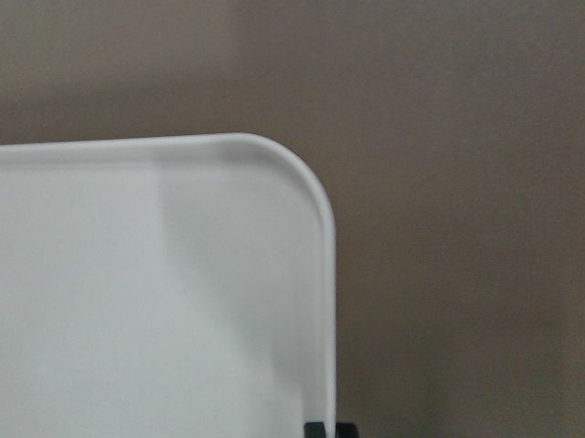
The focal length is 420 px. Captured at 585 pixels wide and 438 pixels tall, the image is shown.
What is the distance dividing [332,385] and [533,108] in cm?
13.0

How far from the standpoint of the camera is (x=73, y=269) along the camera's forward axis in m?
0.193

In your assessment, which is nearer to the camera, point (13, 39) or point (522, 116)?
point (522, 116)

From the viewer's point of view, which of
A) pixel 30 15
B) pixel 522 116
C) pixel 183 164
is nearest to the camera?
pixel 522 116

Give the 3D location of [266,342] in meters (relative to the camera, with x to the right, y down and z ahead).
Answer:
(-0.011, 0.052, 0.175)

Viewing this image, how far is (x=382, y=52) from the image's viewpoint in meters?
0.165

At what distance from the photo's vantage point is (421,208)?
17.3 centimetres

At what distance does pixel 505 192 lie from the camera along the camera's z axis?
16.3 centimetres

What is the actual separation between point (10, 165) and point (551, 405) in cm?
26.2

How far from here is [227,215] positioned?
0.177 meters

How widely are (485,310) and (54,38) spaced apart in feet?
0.779

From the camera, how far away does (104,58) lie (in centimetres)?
20.2

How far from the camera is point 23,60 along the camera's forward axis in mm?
217

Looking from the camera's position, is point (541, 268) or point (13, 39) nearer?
point (541, 268)

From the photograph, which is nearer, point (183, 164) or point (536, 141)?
point (536, 141)

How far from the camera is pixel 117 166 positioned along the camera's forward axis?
185mm

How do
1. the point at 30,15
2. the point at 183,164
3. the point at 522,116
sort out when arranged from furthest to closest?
the point at 30,15
the point at 183,164
the point at 522,116

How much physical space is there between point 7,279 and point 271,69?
0.161m

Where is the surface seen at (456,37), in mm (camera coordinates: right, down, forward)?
(61, -67, 157)

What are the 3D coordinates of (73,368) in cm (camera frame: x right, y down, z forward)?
(-10.2, 7.0, 19.6)

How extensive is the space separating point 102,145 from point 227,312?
9.0 centimetres

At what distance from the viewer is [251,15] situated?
0.177 metres

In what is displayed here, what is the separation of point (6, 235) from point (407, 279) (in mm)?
189
